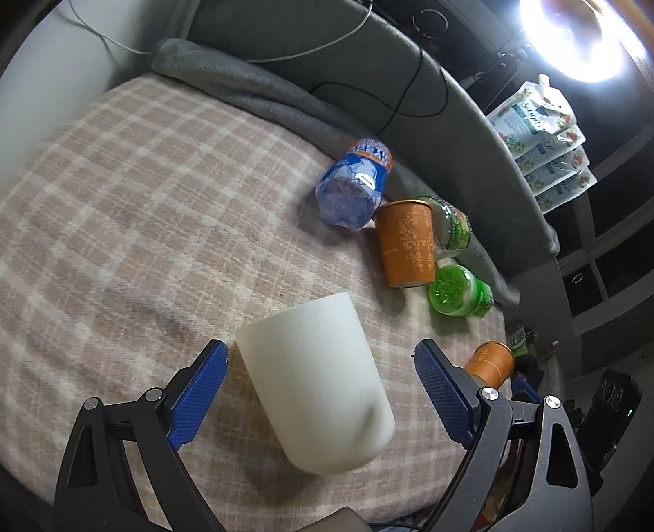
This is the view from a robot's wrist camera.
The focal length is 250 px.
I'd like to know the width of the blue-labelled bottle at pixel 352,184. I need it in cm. 5.9
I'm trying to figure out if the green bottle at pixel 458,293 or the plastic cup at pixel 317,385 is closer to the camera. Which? plastic cup
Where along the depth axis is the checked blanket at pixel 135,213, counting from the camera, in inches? 5.8
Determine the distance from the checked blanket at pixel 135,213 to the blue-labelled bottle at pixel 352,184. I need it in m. 0.185
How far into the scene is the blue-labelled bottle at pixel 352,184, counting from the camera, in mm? 218
